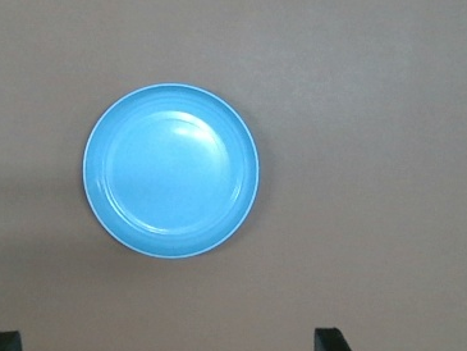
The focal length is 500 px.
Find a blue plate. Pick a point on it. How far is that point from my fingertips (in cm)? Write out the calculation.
Where the fingertips would meet: at (169, 336), depth ≈ 16.4 cm
Blue plate: at (169, 160), depth ≈ 57.1 cm
Forward = object depth - fingertip depth = 57.1 - 16.4 = 40.7 cm
Right of the fingertips ≈ -2.7 cm
Down from the fingertips ≈ -5.4 cm
Total distance = √(forward² + right² + down²) = √(40.7² + (-2.7)² + (-5.4)²) = 41.1 cm
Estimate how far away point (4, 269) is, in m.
0.589
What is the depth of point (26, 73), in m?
0.573
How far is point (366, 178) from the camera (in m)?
0.579
